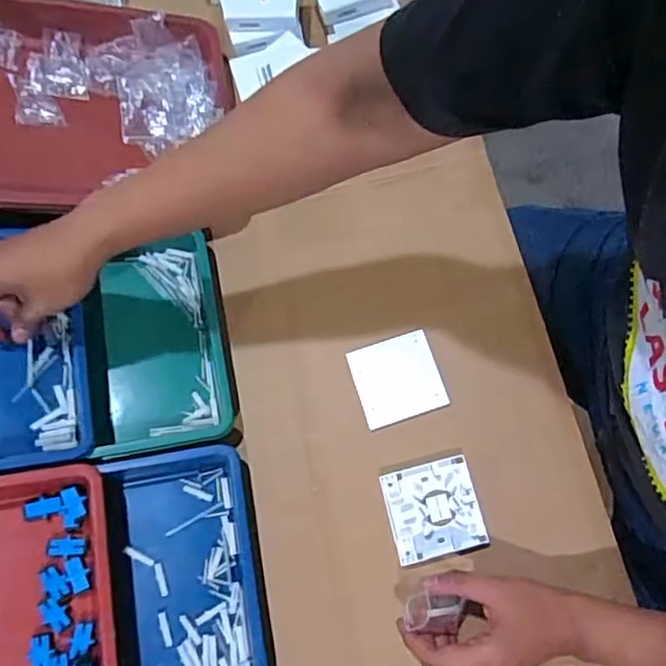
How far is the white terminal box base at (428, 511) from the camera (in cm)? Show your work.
Opposite edges: (421, 462), (446, 558)
Physical span ≈ 9.7 cm
Span in the image = sqrt((446 - 421)^2 + (558 - 462)^2) = 99 px
Focal length ≈ 600 px
Distance = focal length * physical span / span in the image = 600 * 9.7 / 99 = 58.8 cm
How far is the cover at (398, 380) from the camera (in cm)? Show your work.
Opposite edges: (356, 393), (437, 366)
Physical span ≈ 9.0 cm
Span in the image = sqrt((437 - 356)^2 + (393 - 366)^2) = 85 px
Distance = focal length * physical span / span in the image = 600 * 9.0 / 85 = 63.5 cm
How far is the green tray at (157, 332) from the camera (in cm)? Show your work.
Opposite edges: (165, 241), (165, 450)
Physical span ≈ 21.6 cm
Span in the image = 450 - 241 = 209 px
Distance = focal length * physical span / span in the image = 600 * 21.6 / 209 = 62.0 cm
